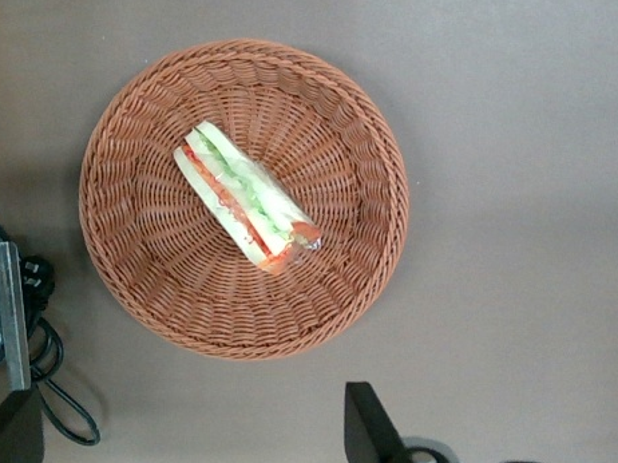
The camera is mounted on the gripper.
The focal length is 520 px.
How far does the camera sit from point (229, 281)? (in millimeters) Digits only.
523
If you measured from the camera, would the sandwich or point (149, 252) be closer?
sandwich
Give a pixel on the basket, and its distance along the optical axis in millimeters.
(351, 277), 501 mm
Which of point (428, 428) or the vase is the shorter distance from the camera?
vase not found
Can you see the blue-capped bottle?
nope
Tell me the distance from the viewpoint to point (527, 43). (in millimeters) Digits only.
480
